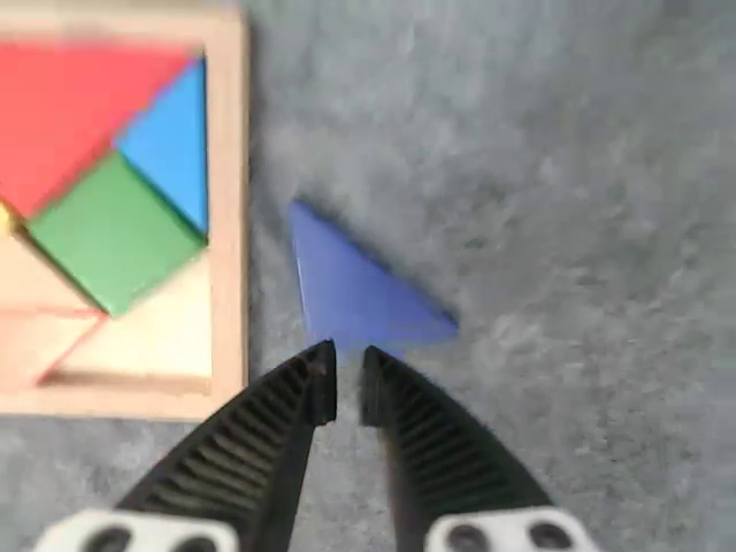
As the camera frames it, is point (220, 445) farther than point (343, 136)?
No

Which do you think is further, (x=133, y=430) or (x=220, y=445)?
(x=133, y=430)

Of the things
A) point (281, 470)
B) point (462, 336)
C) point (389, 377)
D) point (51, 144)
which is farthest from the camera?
point (462, 336)

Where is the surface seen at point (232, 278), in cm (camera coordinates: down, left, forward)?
(0.3, 3.9, 15.8)

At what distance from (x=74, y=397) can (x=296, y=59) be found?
0.125 meters

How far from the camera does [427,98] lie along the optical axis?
154 mm

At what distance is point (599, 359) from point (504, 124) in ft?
0.268

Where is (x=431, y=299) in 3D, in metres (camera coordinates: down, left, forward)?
(0.009, -0.022, 0.168)

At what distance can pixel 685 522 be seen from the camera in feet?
0.598

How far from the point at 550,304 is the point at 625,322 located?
25 mm

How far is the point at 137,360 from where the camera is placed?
6.66 inches

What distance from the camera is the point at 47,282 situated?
155mm

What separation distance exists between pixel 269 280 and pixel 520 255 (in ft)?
0.261

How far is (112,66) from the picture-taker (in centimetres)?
14.0

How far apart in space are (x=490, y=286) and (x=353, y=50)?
0.083 m

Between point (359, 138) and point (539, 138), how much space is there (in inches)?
2.12

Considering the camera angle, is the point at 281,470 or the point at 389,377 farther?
the point at 389,377

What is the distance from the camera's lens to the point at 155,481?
8.3 centimetres

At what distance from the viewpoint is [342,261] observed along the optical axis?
0.532 ft

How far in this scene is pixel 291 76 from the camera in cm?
15.3

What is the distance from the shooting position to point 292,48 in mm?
151

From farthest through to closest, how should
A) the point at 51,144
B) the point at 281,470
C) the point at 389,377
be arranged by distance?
1. the point at 51,144
2. the point at 389,377
3. the point at 281,470

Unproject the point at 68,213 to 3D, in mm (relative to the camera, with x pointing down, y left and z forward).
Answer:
(-16, 84, 150)
